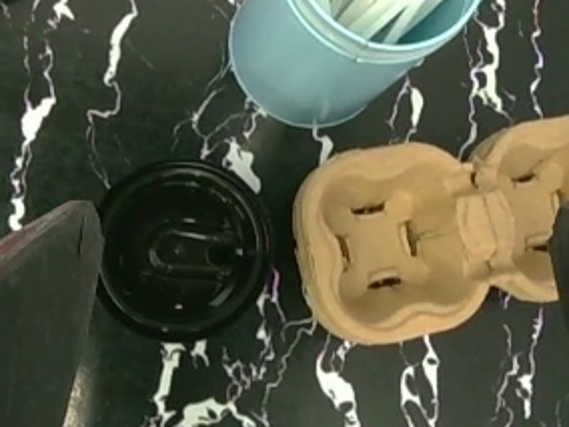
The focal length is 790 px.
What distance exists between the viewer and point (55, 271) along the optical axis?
5.12 inches

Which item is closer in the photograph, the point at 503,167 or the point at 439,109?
the point at 503,167

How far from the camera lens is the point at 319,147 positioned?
0.505 metres

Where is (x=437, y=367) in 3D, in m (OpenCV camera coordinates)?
(0.097, 0.096, 0.504)

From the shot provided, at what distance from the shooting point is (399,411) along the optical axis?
0.495 m

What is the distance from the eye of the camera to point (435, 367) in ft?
1.653

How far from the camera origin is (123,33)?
48.6 centimetres

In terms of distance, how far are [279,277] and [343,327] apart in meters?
0.076

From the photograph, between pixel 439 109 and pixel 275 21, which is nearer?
pixel 275 21

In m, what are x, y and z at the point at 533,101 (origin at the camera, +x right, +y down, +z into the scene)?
(0.178, -0.080, 0.546)

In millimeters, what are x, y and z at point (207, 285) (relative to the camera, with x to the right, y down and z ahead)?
(-38, 35, 406)

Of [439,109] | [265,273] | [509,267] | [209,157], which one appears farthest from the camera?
[439,109]

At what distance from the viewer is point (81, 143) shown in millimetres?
473

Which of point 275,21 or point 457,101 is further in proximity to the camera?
point 457,101

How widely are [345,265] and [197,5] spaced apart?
0.191 meters

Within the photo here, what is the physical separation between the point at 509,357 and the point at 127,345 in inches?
9.52

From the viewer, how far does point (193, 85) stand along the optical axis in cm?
49.2

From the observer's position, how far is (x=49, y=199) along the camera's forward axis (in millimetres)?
464

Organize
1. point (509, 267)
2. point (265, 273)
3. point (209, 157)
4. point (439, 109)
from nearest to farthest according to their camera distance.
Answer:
point (265, 273)
point (509, 267)
point (209, 157)
point (439, 109)

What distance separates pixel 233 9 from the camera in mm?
505

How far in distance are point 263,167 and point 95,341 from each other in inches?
5.57

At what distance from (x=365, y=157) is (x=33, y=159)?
194mm

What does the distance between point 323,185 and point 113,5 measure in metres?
0.182
